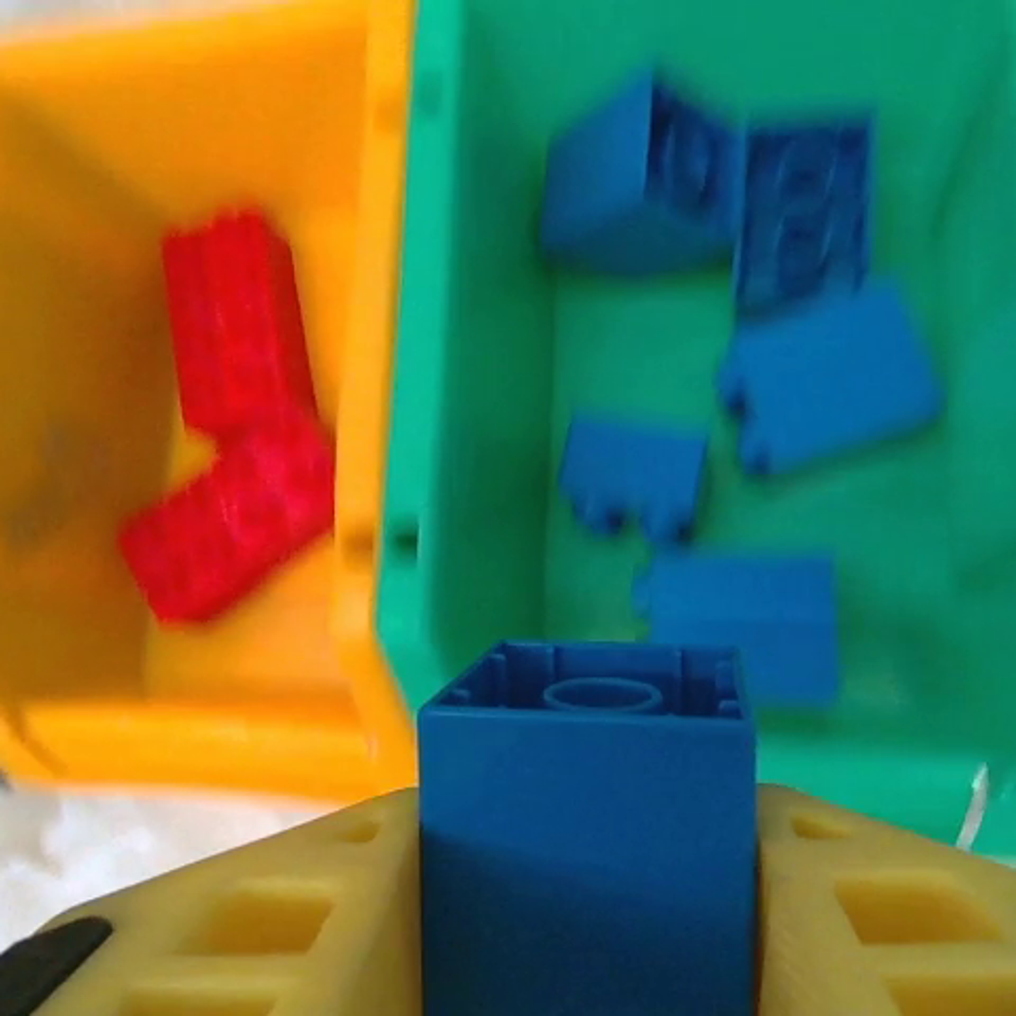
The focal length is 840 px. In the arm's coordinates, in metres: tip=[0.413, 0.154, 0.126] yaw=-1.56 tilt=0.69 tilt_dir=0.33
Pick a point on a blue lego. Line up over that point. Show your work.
Blue lego: at (587, 815)
Where the gripper would land: (581, 831)
Offset right in the image ≈ 0.005 m
Offset up in the image ≈ 0.005 m
Image right, in the arm's axes = (cos(yaw), sin(yaw)) = (cos(-1.56), sin(-1.56)) = (0.011, -1.000)
Image up, in the arm's axes = (-sin(yaw), cos(yaw)) = (1.000, 0.011)
Move = offset right * image right + offset up * image up = 0.005 * (0.011, -1.000) + 0.005 * (1.000, 0.011) = (0.005, -0.005) m
Target = tip + move = (0.413, 0.154) + (0.005, -0.005) = (0.418, 0.149) m
Length of the move = sqrt(0.005^2 + (-0.005)^2) = 0.007 m
Lined up before the move (within 0.02 m)? 0.007 < 0.02, so yes
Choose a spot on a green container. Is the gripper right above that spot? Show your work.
Green container: at (466, 320)
Where the gripper would land: (581, 831)
Offset right in the image ≈ -0.034 m
Offset up in the image ≈ 0.086 m
Image right, in the arm's axes = (cos(yaw), sin(yaw)) = (cos(-1.56), sin(-1.56)) = (0.011, -1.000)
Image up, in the arm's axes = (-sin(yaw), cos(yaw)) = (1.000, 0.011)
Move = offset right * image right + offset up * image up = -0.034 * (0.011, -1.000) + 0.086 * (1.000, 0.011) = (0.086, 0.035) m
Target = tip + move = (0.413, 0.154) + (0.086, 0.035) = (0.499, 0.189) m
Length of the move = sqrt(0.086^2 + 0.035^2) = 0.093 m
Lined up (within 0.02 m)? 0.093 >= 0.02, so no
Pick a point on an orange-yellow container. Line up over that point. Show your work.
Orange-yellow container: at (26, 255)
Where the gripper would land: (581, 831)
Offset right in the image ≈ -0.155 m
Offset up in the image ≈ 0.122 m
Image right, in the arm's axes = (cos(yaw), sin(yaw)) = (cos(-1.56), sin(-1.56)) = (0.011, -1.000)
Image up, in the arm's axes = (-sin(yaw), cos(yaw)) = (1.000, 0.011)
Move = offset right * image right + offset up * image up = -0.155 * (0.011, -1.000) + 0.122 * (1.000, 0.011) = (0.120, 0.156) m
Target = tip + move = (0.413, 0.154) + (0.120, 0.156) = (0.533, 0.310) m
Length of the move = sqrt(0.120^2 + 0.156^2) = 0.197 m
Lined up before the move (within 0.02 m)? 0.197 >= 0.02, so no
